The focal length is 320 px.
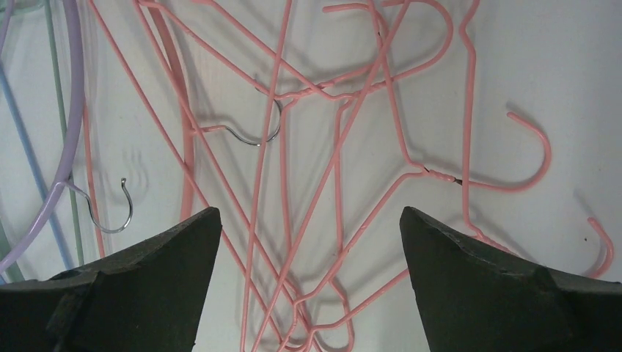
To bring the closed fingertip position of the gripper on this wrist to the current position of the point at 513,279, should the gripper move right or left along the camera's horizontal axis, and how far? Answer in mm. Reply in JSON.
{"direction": "right", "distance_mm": 45}

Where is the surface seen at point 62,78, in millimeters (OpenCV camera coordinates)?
(-247, -97, 308)

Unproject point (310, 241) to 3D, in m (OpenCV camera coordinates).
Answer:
(-0.003, 0.057, 0.276)

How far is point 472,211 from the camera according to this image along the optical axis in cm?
25.0

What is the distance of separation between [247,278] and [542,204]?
0.251 metres

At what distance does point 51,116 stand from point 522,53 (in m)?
0.428

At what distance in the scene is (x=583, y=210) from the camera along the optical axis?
0.771 ft

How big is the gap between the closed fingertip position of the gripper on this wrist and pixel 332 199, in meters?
0.121

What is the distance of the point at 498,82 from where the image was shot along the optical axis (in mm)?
238

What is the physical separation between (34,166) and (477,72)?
0.428m

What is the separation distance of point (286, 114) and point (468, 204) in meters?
0.165

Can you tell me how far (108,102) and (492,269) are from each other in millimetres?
342

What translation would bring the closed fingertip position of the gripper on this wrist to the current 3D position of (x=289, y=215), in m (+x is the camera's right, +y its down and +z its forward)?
(-0.020, 0.017, 0.128)

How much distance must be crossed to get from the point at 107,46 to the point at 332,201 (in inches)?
10.10

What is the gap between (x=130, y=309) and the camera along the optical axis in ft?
0.246

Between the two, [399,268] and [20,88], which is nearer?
[399,268]

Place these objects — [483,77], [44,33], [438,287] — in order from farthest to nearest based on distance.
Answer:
[44,33] → [483,77] → [438,287]

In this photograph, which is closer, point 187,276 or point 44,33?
point 187,276

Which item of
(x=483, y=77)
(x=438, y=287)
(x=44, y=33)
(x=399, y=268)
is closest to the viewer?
(x=438, y=287)

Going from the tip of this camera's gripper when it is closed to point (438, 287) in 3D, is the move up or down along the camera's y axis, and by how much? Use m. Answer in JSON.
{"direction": "down", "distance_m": 0.020}

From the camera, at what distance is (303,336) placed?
286 mm

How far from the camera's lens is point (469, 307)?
85 millimetres

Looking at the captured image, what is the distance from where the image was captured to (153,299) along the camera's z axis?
0.281 ft

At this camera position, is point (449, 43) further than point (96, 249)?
No

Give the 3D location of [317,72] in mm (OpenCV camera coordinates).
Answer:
(4, -86, 261)

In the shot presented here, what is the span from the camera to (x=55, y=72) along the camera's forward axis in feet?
1.014

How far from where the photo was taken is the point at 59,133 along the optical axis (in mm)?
315
